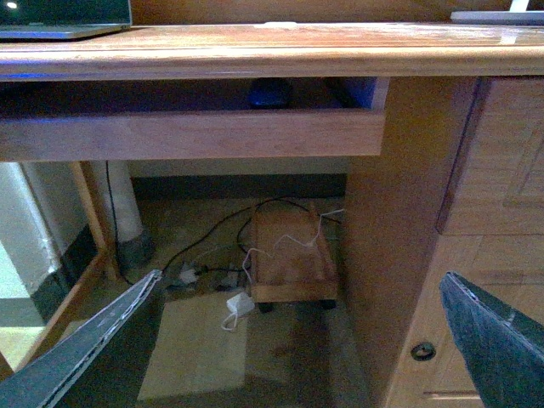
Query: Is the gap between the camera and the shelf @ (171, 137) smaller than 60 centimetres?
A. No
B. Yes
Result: B. Yes
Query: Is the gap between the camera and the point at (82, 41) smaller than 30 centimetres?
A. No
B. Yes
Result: A. No
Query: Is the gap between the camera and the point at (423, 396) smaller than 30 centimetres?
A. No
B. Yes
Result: A. No
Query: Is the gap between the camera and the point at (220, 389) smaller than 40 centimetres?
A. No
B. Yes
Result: A. No
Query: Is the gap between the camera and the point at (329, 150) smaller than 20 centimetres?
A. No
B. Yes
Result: A. No
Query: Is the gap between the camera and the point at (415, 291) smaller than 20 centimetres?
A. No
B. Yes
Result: A. No
